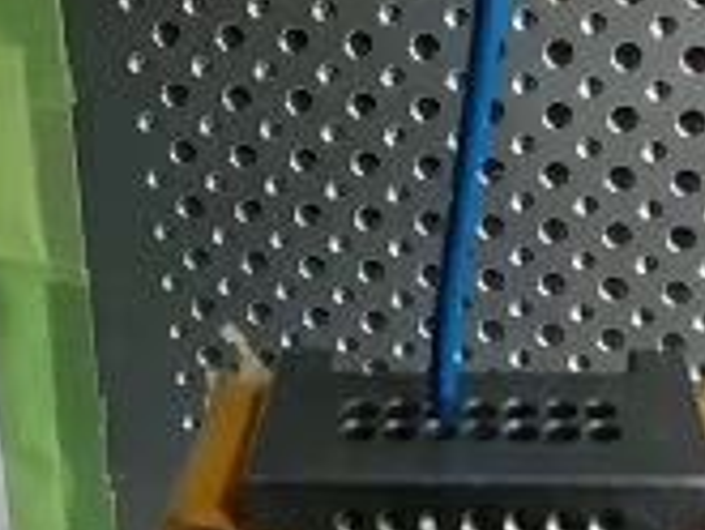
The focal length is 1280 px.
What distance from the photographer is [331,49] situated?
1.276 feet

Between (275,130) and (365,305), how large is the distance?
0.067 m

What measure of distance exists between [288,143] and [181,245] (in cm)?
5.7

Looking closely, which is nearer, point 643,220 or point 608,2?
point 608,2

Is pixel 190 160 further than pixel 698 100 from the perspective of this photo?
Yes

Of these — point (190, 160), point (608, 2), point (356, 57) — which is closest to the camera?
point (608, 2)

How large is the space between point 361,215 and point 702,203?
0.110m

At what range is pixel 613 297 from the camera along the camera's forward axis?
1.360ft

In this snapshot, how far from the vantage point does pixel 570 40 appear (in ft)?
1.216

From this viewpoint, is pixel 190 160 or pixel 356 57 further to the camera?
pixel 190 160

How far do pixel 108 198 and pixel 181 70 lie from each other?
0.057 meters

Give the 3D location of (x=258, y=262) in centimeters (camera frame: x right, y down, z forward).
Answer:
(-3.2, -0.1, 43.8)

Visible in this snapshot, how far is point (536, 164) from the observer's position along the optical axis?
1.291 feet

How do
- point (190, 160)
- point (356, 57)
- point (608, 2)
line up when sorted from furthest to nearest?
1. point (190, 160)
2. point (356, 57)
3. point (608, 2)

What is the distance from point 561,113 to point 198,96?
11.4 cm

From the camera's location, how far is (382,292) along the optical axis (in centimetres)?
43.0

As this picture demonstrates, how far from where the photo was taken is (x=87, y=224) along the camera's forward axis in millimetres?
442

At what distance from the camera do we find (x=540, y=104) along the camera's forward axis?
0.383 m

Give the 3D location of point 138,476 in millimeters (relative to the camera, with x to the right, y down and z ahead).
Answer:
(-80, 80, 497)

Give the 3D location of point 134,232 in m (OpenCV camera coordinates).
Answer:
(-0.073, -0.011, 0.440)

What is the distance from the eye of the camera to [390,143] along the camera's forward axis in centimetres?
40.2

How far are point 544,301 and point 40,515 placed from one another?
0.745 feet

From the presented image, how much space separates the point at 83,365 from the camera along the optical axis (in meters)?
0.475
